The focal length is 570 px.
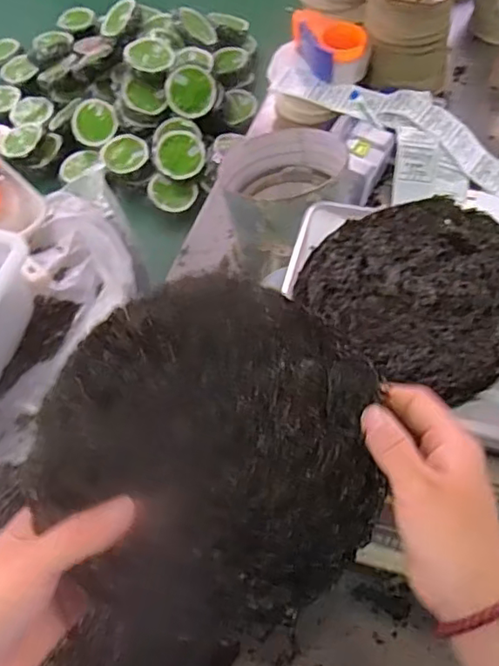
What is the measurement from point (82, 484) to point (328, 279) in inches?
12.05

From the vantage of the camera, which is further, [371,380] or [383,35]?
[383,35]

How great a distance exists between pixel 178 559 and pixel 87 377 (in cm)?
11.6

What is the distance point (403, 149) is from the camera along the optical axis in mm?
982

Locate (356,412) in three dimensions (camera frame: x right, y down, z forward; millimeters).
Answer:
(63, 47, 337)

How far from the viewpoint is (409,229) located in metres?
0.55

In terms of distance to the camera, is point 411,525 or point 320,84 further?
point 320,84

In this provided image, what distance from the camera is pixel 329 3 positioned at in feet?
3.66

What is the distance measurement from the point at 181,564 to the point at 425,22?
106.1 cm

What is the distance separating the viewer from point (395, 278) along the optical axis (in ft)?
1.71

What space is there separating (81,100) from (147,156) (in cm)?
37.0

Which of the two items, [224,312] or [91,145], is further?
[91,145]

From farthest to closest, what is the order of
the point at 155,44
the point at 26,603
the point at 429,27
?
1. the point at 155,44
2. the point at 429,27
3. the point at 26,603

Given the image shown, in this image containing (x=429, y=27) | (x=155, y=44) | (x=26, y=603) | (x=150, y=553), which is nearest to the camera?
(x=26, y=603)

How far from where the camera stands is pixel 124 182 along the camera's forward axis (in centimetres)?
205.0

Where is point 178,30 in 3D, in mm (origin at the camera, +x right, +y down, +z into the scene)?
(-261, -1105, 2092)

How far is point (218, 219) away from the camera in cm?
99.3

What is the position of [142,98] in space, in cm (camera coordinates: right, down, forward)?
(-37.1, -81.4, 198.3)

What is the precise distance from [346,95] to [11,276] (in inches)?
27.89

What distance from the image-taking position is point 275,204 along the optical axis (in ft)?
2.59

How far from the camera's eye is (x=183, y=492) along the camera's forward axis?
1.057 ft

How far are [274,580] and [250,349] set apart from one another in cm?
13.6

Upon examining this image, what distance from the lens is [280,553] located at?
1.101 ft
